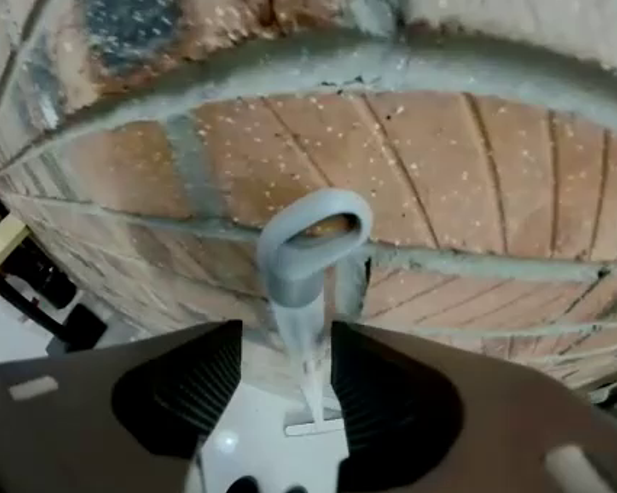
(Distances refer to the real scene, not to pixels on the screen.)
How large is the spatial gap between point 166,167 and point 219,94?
1.61 inches

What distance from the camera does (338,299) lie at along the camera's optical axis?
4.34 inches

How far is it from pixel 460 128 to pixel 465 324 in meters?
0.105

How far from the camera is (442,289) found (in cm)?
8.5

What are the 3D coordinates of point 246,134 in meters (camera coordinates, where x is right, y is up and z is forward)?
(-0.017, 0.031, 0.055)

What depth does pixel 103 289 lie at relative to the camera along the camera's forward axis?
0.433 m

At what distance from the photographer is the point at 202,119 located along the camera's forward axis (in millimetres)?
53

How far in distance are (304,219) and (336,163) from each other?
0.029m

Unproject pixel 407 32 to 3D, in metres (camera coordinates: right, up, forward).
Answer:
(0.021, 0.041, 0.029)

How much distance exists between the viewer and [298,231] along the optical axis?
0.274 feet

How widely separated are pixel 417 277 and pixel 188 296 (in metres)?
0.186

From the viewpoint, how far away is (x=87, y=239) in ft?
0.601

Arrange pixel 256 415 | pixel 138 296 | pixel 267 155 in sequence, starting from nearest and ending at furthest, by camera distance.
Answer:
1. pixel 267 155
2. pixel 138 296
3. pixel 256 415

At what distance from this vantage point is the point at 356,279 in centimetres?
9.3

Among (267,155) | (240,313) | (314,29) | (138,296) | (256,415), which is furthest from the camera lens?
(256,415)

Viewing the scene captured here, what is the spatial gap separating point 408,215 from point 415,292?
0.043 m

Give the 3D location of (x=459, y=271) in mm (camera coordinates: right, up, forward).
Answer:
(57, -11, 76)

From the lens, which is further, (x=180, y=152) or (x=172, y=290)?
(x=172, y=290)

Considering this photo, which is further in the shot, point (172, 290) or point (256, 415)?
point (256, 415)

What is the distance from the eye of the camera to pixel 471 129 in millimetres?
40

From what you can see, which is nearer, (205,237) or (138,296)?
(205,237)

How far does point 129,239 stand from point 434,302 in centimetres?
19.7

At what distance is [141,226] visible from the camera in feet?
0.369
